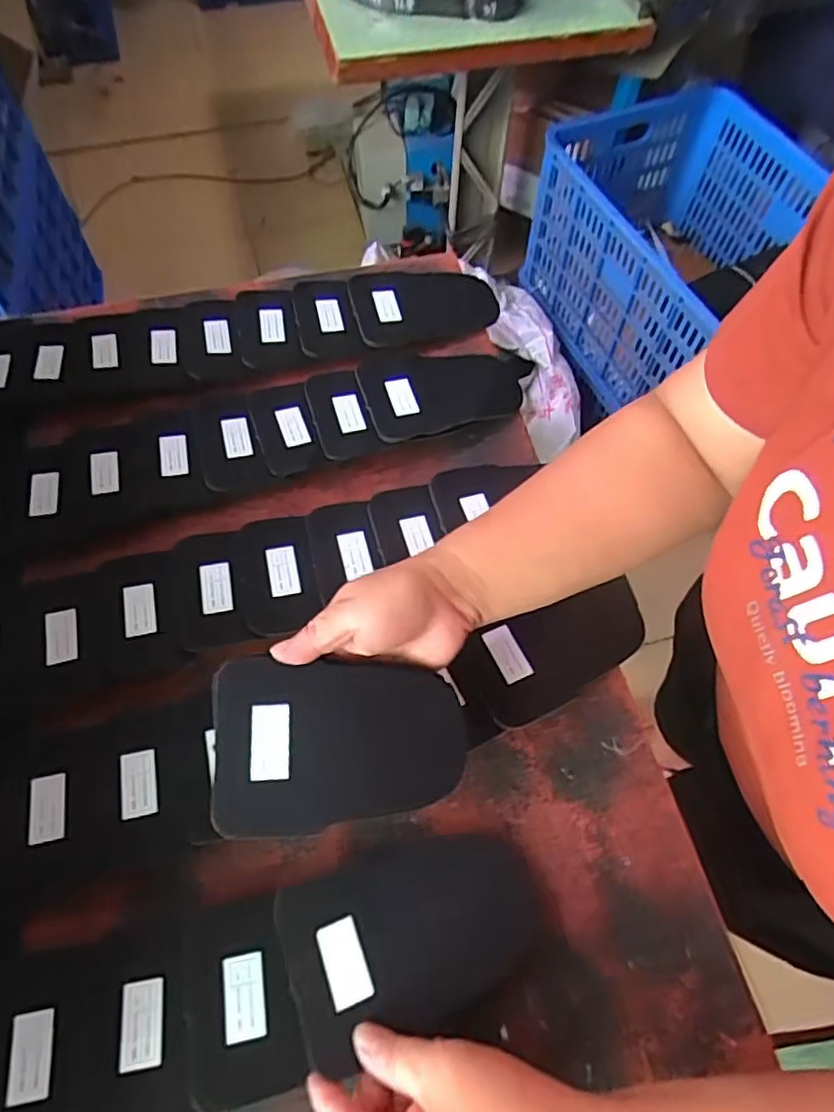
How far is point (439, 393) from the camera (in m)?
0.575
